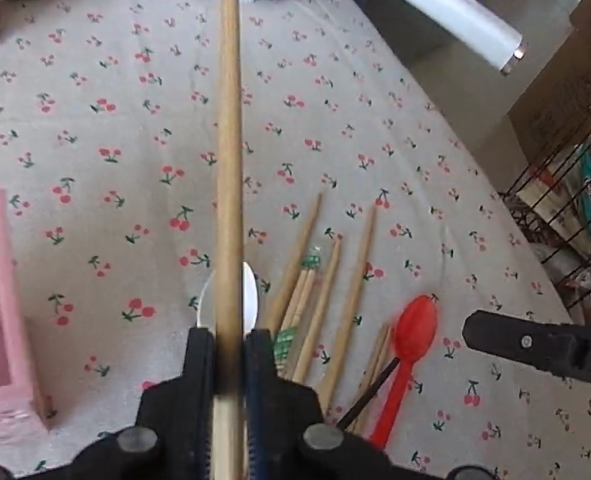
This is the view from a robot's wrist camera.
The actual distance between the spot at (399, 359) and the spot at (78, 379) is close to 18 cm.
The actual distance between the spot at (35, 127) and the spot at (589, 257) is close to 49 cm.
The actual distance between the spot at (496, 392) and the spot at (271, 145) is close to 23 cm.
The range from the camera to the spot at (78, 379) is 21 cm.
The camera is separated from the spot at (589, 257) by 41 cm.
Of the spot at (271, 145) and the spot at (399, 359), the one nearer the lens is the spot at (399, 359).
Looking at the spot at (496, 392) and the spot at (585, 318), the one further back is the spot at (585, 318).
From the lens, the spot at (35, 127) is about 28 cm away.
